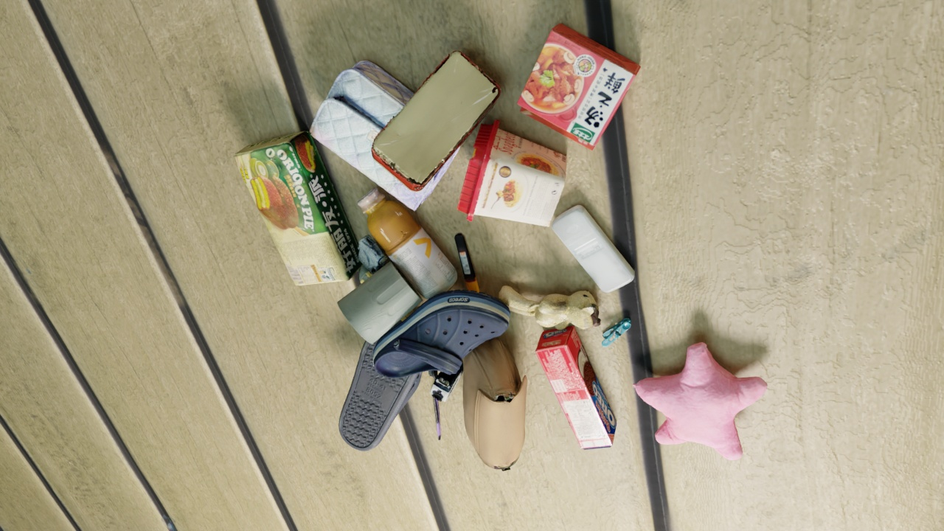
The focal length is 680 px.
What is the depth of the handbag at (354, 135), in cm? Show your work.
Opposite edges: (329, 90), (443, 175)
Physical span across the line of sight ≈ 19.7 cm
Span in pixels = sqrt((443 - 329)^2 + (175 - 90)^2) = 142 px
Distance from the camera = focal length * physical span / span in pixels = 680 * 19.7 / 142 = 94.3 cm
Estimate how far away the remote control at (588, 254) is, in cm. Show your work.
Opposite edges: (563, 211), (623, 286)
Physical span across the line of sight ≈ 13.5 cm
Span in pixels = sqrt((623 - 563)^2 + (286 - 211)^2) = 96 px
Distance from the camera = focal length * physical span / span in pixels = 680 * 13.5 / 96 = 95.6 cm
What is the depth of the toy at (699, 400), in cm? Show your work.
Opposite edges: (633, 386), (735, 424)
Physical span across the line of sight ≈ 15.9 cm
Span in pixels = sqrt((735 - 633)^2 + (424 - 386)^2) = 109 px
Distance from the camera = focal length * physical span / span in pixels = 680 * 15.9 / 109 = 99.2 cm
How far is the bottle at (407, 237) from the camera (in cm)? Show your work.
Opposite edges: (367, 193), (446, 291)
Physical span across the line of sight ≈ 19.2 cm
Span in pixels = sqrt((446 - 367)^2 + (291 - 193)^2) = 126 px
Distance from the camera = focal length * physical span / span in pixels = 680 * 19.2 / 126 = 103.6 cm
